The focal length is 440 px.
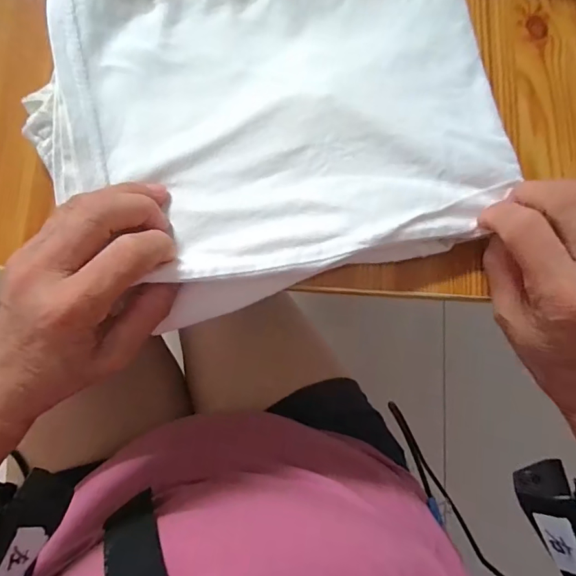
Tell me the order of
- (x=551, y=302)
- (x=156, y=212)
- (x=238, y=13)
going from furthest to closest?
(x=238, y=13)
(x=156, y=212)
(x=551, y=302)

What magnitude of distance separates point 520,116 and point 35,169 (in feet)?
0.982

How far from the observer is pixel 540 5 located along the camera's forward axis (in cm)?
28.2

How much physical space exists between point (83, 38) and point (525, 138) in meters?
0.277

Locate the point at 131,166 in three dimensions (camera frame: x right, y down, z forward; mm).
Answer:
(-90, -72, 244)

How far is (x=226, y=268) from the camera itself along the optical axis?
225 millimetres

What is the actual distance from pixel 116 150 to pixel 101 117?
2.1 centimetres

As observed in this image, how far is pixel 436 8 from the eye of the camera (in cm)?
26.6

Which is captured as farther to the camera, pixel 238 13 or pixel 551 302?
pixel 238 13

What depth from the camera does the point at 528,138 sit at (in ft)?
0.888

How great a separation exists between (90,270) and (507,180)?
22.8 cm

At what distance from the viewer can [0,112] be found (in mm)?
252

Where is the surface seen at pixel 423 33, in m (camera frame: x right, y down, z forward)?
(0.084, -0.160, 0.263)

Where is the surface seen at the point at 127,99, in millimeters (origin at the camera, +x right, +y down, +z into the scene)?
(-96, -113, 249)

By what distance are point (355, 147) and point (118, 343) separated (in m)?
0.166

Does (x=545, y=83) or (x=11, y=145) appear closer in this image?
(x=11, y=145)

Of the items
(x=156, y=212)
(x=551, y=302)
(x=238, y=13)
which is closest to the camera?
(x=551, y=302)

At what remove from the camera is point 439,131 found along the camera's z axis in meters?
0.251

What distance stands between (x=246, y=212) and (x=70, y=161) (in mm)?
103

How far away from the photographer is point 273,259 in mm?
231

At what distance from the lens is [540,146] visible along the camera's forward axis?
270mm

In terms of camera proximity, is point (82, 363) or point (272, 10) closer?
point (82, 363)

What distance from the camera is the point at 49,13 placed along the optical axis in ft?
0.792
